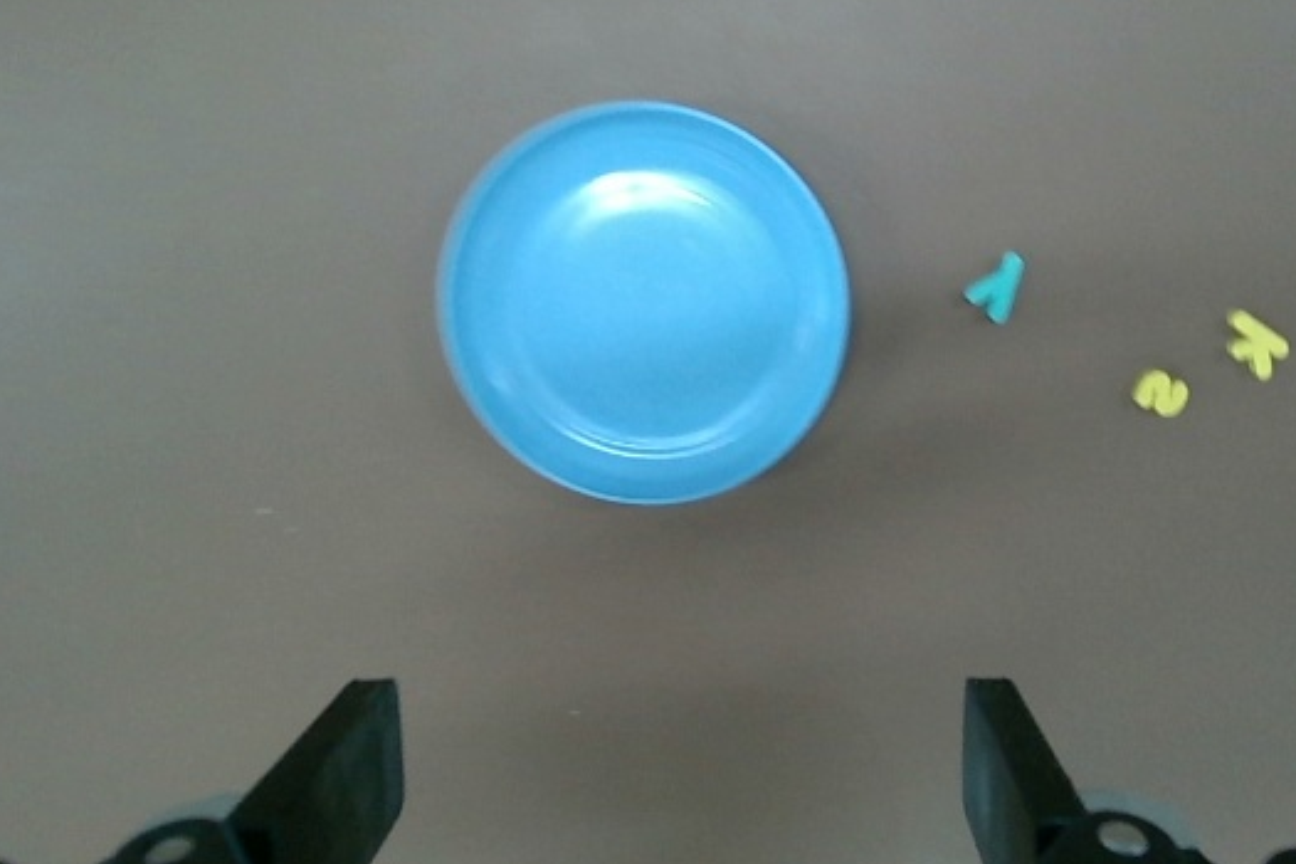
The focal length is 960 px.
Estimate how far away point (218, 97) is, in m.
0.474
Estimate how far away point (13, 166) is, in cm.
48.2
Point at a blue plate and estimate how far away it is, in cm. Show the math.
Location: (643, 285)
Endpoints: (440, 302), (847, 302)
Size in the image = 847 - 440 = 407 px
Actual size ≈ 19.8 cm
Depth = focal length * actual size / size in the image = 960 * 19.8 / 407 = 46.7 cm
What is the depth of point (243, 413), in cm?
50.4
